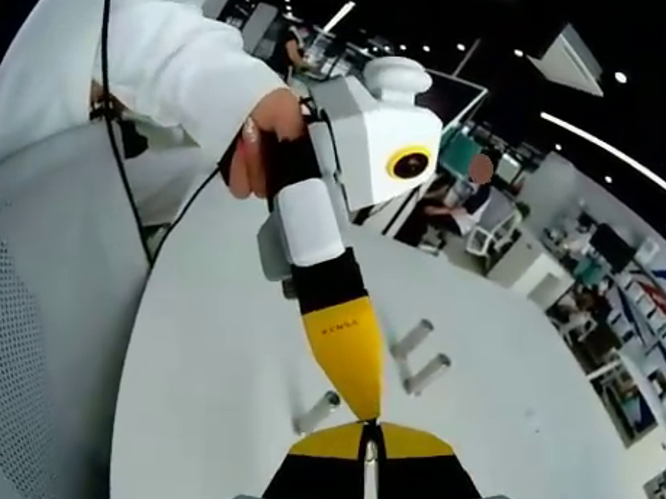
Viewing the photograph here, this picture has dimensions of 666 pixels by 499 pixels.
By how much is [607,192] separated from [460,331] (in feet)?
19.249

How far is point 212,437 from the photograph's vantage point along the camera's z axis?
194mm

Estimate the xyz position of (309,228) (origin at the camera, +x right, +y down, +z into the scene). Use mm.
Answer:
(-9, -8, 114)

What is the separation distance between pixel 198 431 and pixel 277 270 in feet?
0.539

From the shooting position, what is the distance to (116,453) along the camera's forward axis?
0.468 feet

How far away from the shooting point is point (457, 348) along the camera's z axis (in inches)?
18.19

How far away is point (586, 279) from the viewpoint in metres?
2.917

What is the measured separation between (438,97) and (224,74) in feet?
2.329

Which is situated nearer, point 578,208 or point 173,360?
point 173,360

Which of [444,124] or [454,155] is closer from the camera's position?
[444,124]

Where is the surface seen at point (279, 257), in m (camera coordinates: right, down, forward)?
(-0.023, 0.003, 0.131)

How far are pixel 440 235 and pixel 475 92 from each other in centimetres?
206.0

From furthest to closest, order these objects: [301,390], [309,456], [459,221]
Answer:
[459,221] > [301,390] > [309,456]

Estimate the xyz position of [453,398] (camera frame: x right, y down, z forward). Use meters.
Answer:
(0.162, 0.198, 0.359)

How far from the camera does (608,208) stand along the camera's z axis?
3.822 meters

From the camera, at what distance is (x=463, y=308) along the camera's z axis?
1.961ft

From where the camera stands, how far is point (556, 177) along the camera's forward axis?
15.500 ft

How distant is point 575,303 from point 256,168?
14.301ft

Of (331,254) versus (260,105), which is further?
(260,105)

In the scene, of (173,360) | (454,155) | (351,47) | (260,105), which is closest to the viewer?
(260,105)

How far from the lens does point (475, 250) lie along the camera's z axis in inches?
97.00

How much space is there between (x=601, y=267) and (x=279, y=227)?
14.335 feet

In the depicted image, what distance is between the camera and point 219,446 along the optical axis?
0.628 feet
